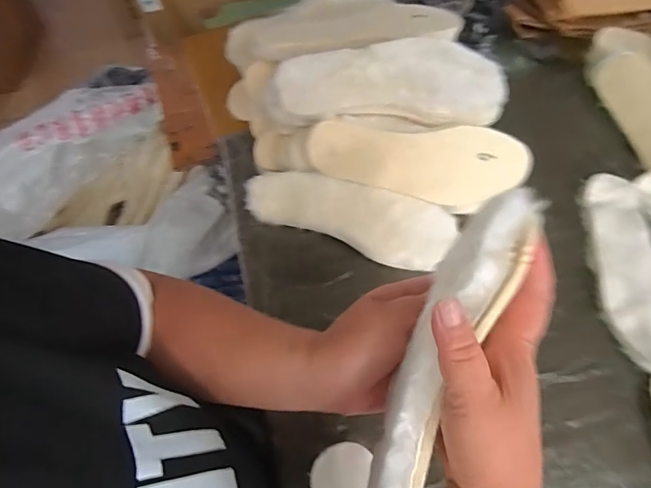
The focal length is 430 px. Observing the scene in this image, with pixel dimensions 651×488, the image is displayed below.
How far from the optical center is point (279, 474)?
40.2 centimetres

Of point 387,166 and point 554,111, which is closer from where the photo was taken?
point 387,166

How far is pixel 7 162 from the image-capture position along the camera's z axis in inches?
31.76

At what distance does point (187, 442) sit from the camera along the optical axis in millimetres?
271

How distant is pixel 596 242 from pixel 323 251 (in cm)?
33.4

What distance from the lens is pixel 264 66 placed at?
567mm

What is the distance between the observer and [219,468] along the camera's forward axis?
0.912 ft

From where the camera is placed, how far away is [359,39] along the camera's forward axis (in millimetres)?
534

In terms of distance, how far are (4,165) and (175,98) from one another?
0.355 m

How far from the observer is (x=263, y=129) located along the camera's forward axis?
2.001ft

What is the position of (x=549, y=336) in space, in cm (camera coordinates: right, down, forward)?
(24.8, 10.2, 47.2)

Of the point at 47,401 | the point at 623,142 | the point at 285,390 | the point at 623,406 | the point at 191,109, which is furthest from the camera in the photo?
the point at 191,109

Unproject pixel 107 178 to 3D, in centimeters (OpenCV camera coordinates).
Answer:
(-47.1, -14.1, 92.6)

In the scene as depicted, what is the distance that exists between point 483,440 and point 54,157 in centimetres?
91.9

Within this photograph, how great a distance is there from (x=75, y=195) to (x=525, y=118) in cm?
87.2

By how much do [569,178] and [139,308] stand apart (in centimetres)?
55.0

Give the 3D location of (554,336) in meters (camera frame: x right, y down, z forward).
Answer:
(0.252, 0.102, 0.471)

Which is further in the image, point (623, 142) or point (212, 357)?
point (623, 142)

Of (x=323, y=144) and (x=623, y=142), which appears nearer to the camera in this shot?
(x=323, y=144)

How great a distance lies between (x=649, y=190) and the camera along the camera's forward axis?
21.67 inches

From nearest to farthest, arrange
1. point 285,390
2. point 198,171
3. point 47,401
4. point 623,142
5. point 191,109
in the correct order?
1. point 47,401
2. point 285,390
3. point 623,142
4. point 191,109
5. point 198,171

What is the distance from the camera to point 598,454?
41.0 centimetres

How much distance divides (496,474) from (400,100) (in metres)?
0.402
